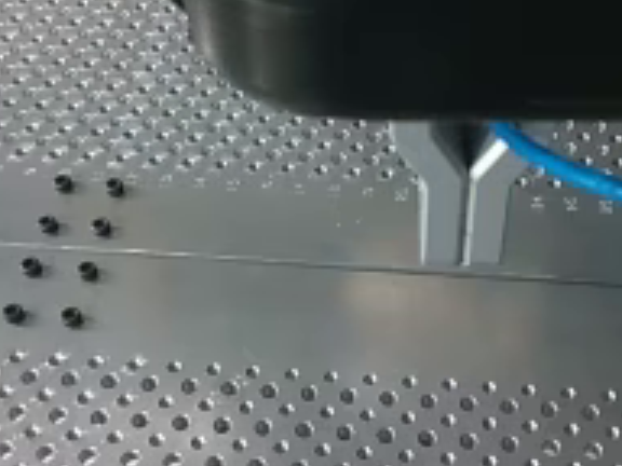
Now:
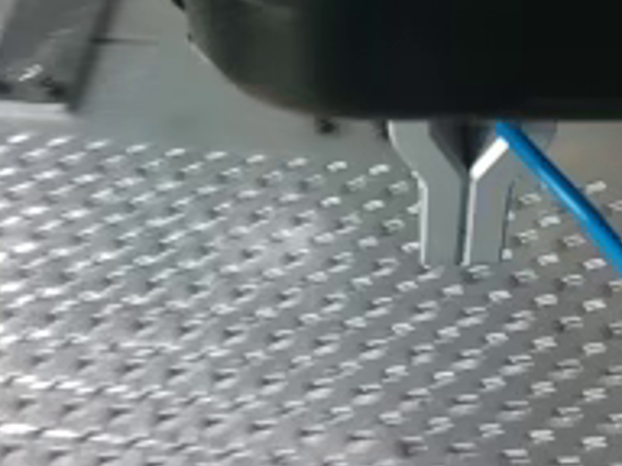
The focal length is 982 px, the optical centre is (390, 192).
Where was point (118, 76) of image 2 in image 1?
out of view
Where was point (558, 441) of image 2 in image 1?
out of view
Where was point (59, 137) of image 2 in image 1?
out of view
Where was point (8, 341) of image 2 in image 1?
out of view
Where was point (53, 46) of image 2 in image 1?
out of view
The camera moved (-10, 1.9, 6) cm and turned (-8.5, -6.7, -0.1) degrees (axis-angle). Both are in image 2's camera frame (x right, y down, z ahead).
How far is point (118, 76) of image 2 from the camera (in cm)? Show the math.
Same point in image 1: out of view, so can't triangulate
Depth by eye ≈ 50.4 cm
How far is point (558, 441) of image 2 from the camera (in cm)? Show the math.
Same point in image 1: out of view, so can't triangulate
Depth by eye ≈ 38.6 cm
